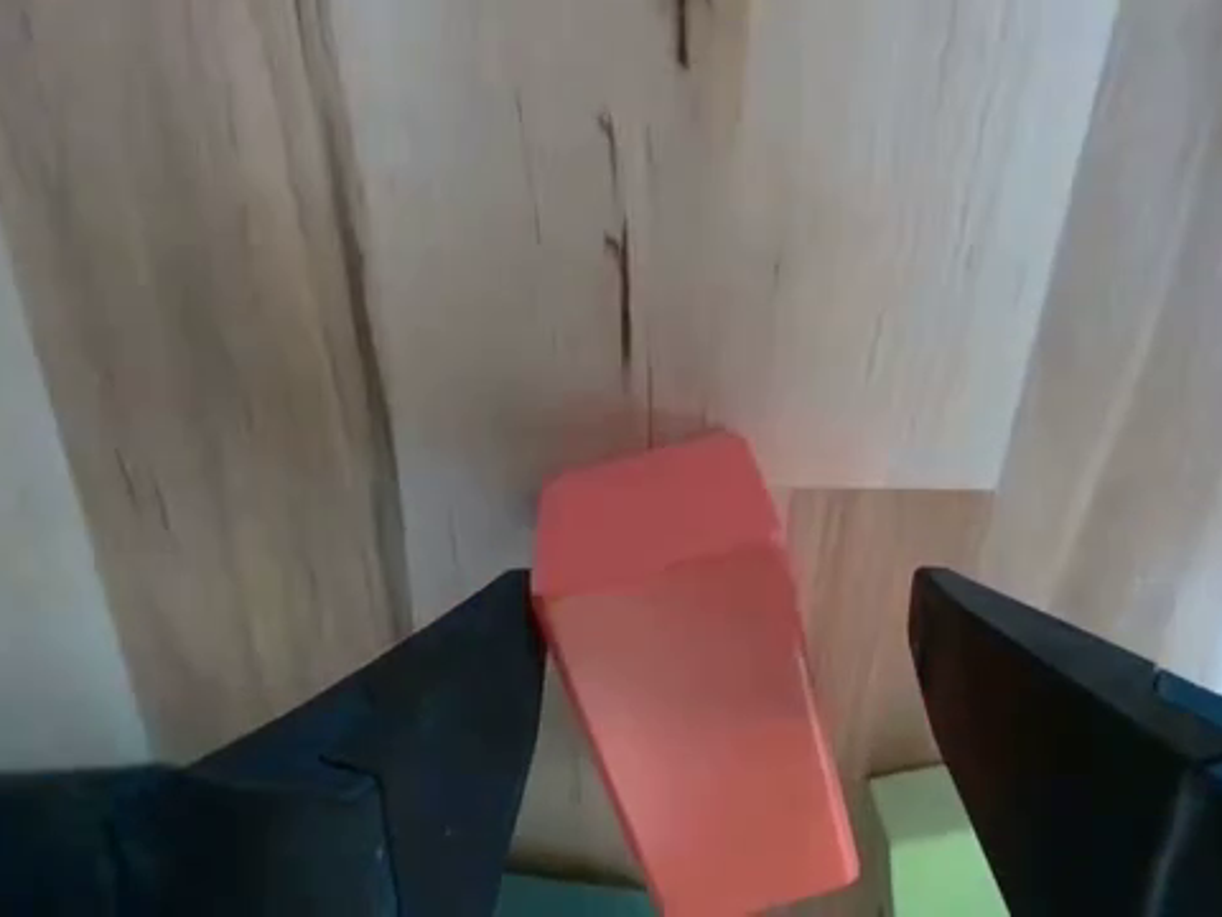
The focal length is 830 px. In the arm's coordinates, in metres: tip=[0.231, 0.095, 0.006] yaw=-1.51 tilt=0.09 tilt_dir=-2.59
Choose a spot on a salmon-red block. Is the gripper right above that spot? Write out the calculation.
Salmon-red block: at (683, 676)
Spot straight below the gripper: (744, 602)
Gap right in the image ≈ -0.008 m
Gap up in the image ≈ -0.002 m
Image right, in the arm's axes = (cos(yaw), sin(yaw)) = (cos(-1.51), sin(-1.51)) = (0.061, -0.998)
Image up, in the arm's axes = (-sin(yaw), cos(yaw)) = (0.998, 0.061)
Move = gap right × image right + gap up × image up = -0.008 × (0.061, -0.998) + (-0.002) × (0.998, 0.061) = (-0.002, 0.008) m
Target = tip + move = (0.231, 0.095) + (-0.002, 0.008) = (0.229, 0.103) m
Distance to move = √((-0.002)² + 0.008²) = 0.008 m
Lined up (within 0.02 m)? 0.008 < 0.02, so yes
